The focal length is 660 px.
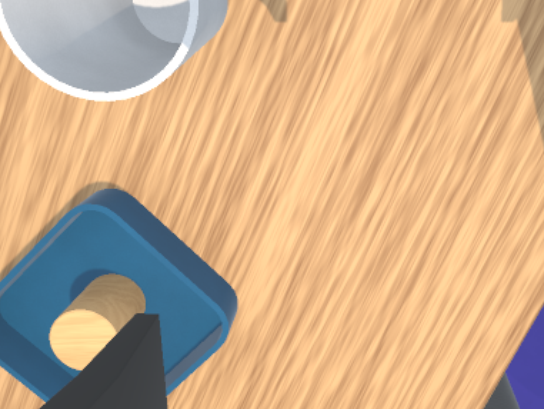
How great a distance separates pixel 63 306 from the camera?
1.274ft

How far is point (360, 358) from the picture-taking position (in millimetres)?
380

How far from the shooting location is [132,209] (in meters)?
0.35

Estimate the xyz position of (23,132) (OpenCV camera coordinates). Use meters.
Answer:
(-0.128, -0.038, 0.364)

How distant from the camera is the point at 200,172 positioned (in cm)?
35.8

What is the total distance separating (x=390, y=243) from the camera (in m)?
0.36

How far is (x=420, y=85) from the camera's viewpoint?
1.079ft

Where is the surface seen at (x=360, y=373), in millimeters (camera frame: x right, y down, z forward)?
(52, 99, 383)

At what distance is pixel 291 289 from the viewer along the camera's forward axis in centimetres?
37.2

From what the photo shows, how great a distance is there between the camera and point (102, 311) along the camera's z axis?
0.34m
